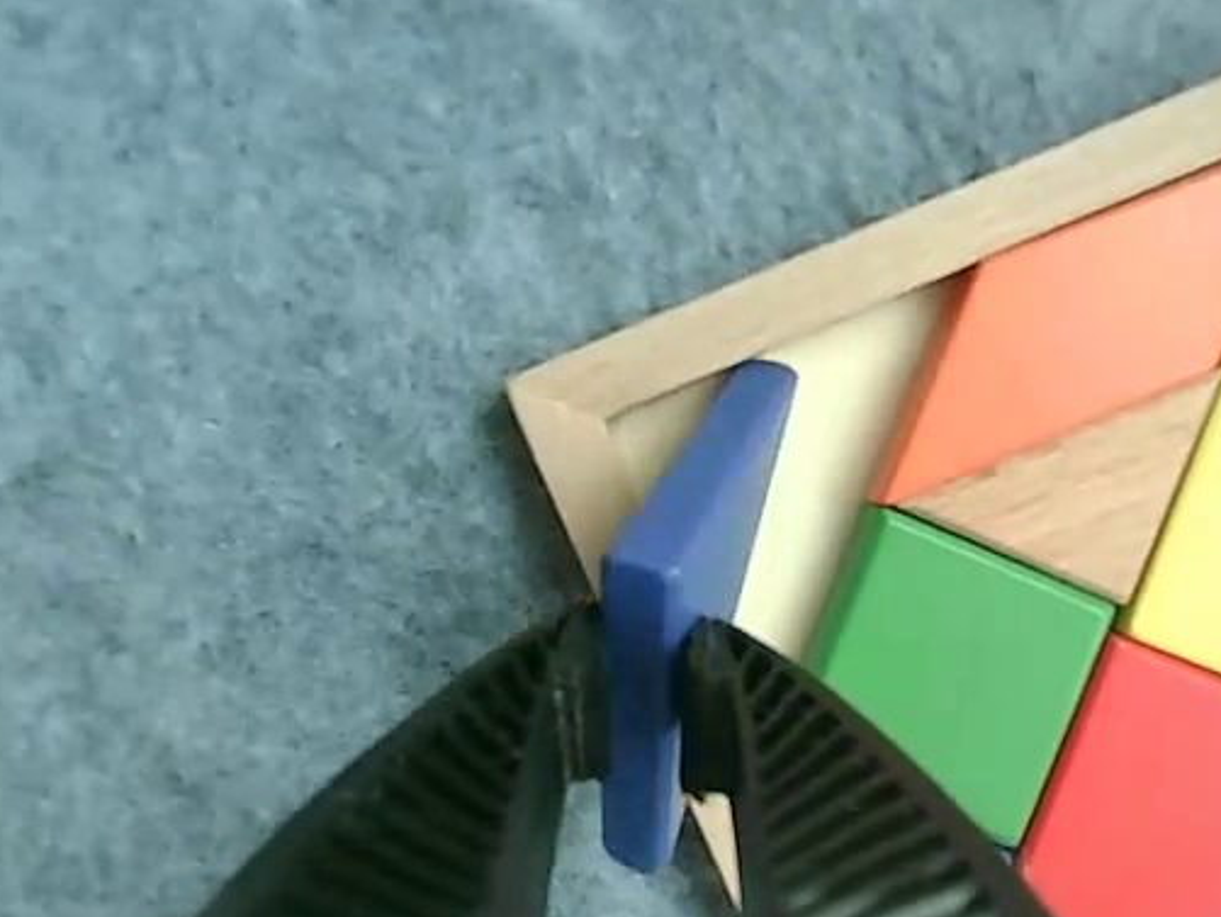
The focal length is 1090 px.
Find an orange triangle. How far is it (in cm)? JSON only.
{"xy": [1098, 319], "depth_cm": 14.6}
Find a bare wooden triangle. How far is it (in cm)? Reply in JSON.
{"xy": [1086, 497], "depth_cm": 14.6}
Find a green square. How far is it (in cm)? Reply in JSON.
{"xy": [952, 643], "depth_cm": 14.4}
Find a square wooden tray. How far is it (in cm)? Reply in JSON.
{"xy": [879, 263], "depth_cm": 14.3}
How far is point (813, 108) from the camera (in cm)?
15.0
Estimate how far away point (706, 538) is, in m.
0.120
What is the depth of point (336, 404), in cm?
14.3
